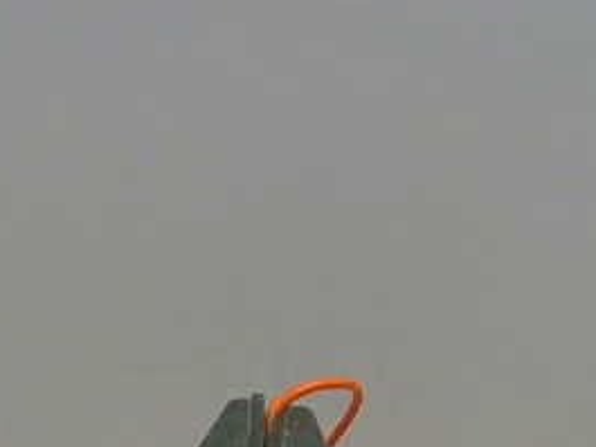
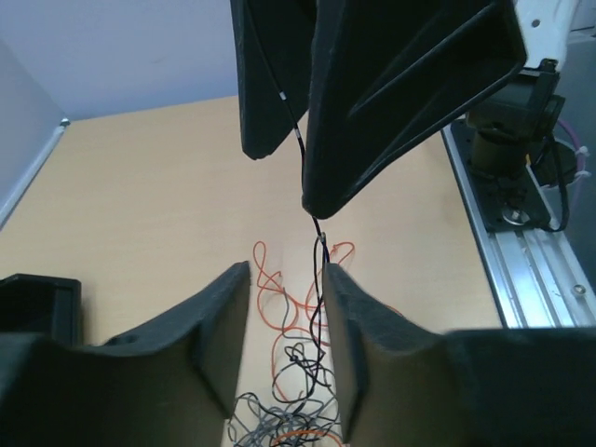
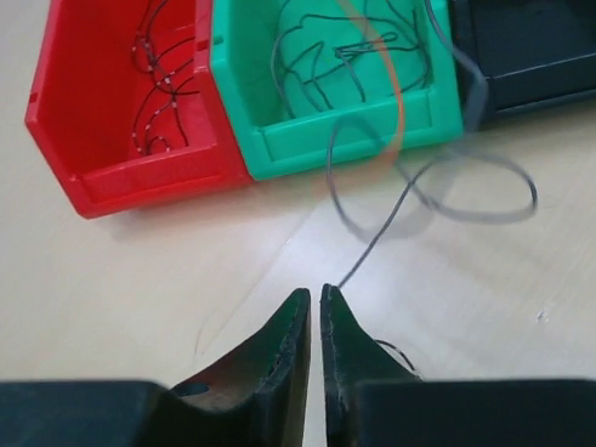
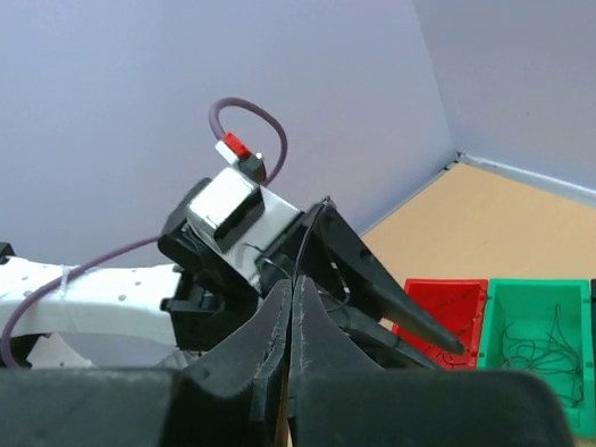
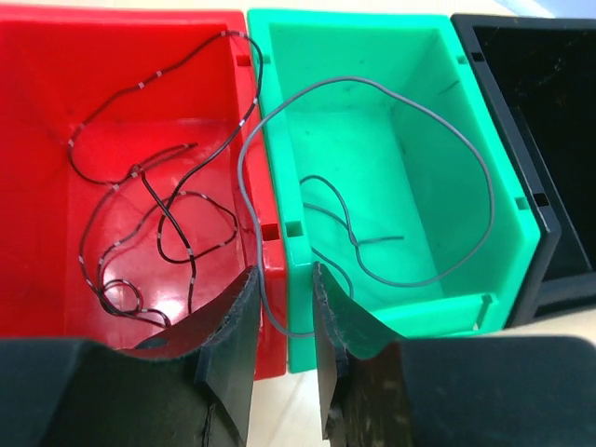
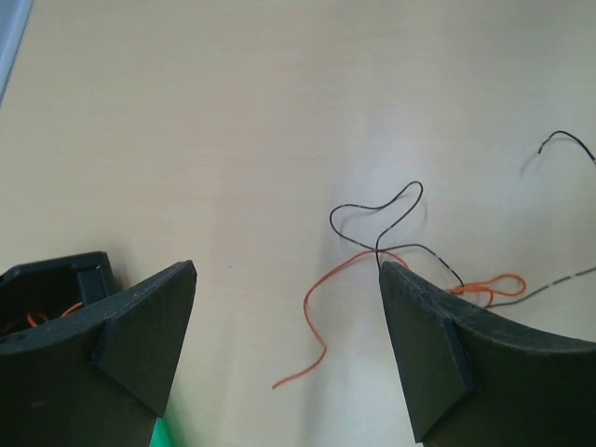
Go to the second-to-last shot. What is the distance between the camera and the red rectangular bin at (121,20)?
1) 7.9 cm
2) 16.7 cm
2
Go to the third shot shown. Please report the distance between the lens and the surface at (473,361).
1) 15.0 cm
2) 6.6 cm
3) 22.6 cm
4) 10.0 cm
3
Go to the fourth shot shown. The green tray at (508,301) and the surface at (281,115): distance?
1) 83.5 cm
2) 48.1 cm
2
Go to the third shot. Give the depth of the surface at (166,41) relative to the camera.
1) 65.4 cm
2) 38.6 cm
2
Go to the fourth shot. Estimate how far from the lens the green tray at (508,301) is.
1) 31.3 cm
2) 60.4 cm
2
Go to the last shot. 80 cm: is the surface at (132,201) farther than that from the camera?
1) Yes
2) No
2
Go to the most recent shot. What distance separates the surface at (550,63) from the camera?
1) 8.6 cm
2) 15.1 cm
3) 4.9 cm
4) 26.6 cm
4
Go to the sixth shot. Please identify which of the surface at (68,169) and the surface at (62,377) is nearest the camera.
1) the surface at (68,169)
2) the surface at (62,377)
2
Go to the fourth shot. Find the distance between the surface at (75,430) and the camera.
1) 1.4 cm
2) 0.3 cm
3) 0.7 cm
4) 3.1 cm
4
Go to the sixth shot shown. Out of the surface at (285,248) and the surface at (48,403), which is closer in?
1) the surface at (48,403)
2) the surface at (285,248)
1
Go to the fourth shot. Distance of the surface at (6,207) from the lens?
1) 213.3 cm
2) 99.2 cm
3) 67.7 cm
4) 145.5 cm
3
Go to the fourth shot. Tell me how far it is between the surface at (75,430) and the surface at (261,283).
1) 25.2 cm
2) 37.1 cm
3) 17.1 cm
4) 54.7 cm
1
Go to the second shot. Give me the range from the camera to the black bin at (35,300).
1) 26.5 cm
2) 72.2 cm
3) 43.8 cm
3
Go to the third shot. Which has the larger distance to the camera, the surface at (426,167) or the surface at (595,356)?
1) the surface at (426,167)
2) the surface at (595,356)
1
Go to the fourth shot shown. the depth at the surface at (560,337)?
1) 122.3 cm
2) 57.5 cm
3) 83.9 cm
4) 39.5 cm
2
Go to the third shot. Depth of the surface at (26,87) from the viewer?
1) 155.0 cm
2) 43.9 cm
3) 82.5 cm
2
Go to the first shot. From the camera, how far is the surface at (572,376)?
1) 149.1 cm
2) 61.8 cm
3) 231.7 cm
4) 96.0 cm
2
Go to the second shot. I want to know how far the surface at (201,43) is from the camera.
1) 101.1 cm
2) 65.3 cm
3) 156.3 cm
2
